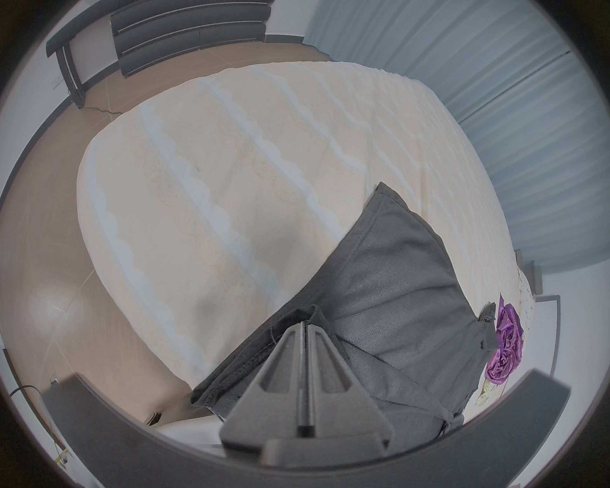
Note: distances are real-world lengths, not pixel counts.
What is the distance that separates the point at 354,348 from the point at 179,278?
0.148m

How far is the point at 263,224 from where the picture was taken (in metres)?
0.127

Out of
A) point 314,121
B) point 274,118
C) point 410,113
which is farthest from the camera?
point 410,113

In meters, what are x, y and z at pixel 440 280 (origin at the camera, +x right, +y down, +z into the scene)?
(0.175, 0.048, 0.173)

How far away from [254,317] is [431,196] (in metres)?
0.311

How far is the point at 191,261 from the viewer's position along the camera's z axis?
103mm

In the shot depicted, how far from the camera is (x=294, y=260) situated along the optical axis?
0.132m

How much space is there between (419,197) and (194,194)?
28.3cm

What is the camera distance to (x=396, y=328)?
13.8 cm

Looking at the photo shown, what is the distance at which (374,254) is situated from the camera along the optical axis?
14.8cm

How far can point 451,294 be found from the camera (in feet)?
0.603

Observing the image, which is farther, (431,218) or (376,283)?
(431,218)

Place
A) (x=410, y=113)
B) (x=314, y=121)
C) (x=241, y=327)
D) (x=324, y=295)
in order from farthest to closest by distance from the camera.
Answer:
(x=410, y=113) → (x=314, y=121) → (x=324, y=295) → (x=241, y=327)

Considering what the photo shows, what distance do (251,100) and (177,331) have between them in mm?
229

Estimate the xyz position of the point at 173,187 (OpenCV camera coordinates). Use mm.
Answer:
(-103, -44, 105)

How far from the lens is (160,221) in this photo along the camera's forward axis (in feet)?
0.321

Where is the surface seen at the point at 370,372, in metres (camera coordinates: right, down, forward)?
(0.056, 0.110, 0.113)

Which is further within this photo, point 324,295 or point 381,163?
point 381,163

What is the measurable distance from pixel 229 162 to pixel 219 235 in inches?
2.56

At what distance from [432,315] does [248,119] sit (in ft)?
1.001

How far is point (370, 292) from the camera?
0.137 metres

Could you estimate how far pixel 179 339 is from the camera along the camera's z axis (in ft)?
0.292

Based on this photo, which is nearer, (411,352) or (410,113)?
(411,352)
